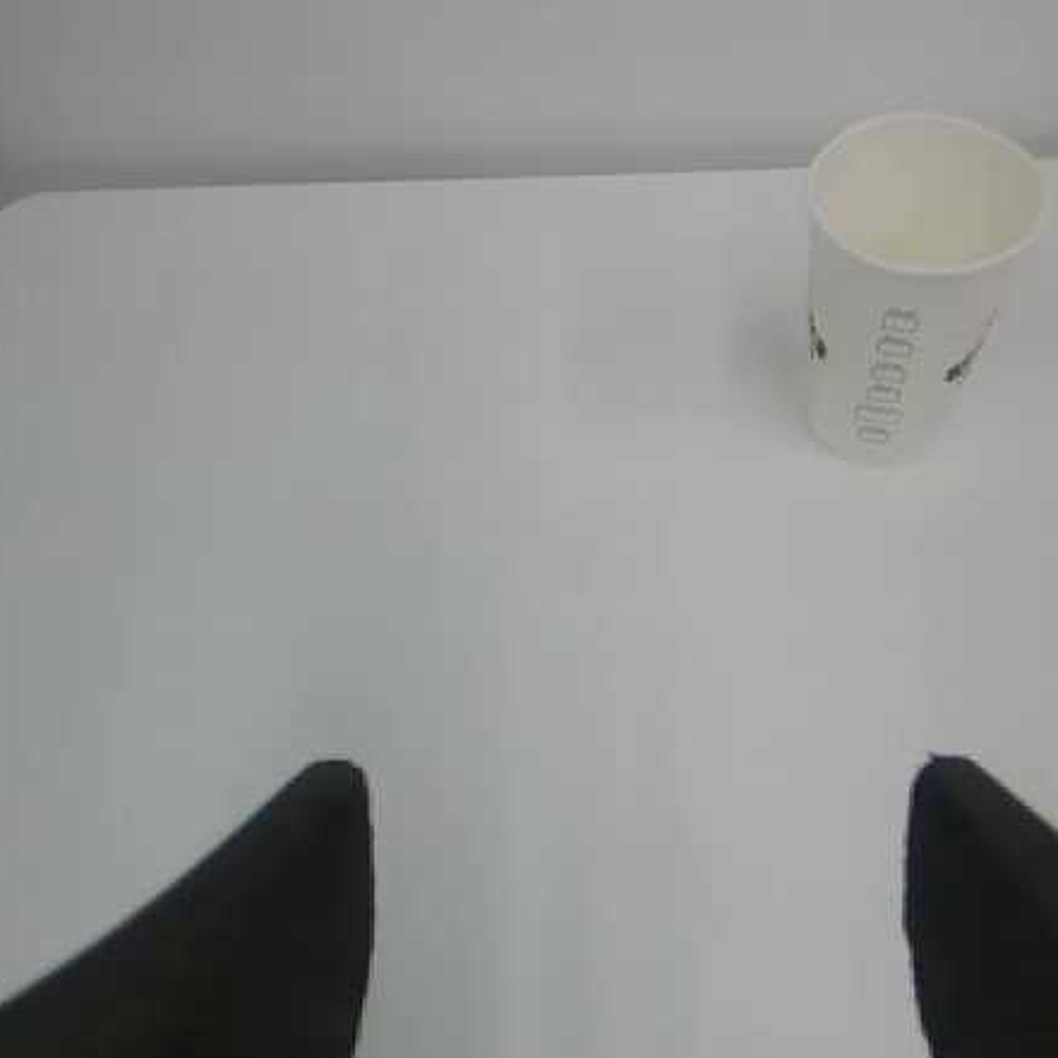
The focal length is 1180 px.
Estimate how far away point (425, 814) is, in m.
0.404
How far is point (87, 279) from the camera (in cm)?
58.8
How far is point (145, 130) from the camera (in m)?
0.626
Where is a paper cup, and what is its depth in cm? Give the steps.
Position in the image: (922, 202)
Opposite edges: (927, 116), (927, 447)
Span in the image = 447 - 116 = 331 px
Real span ≈ 12.8 cm
Depth = focal length · real span / span in the image = 1180 · 12.8 / 331 = 45.6 cm
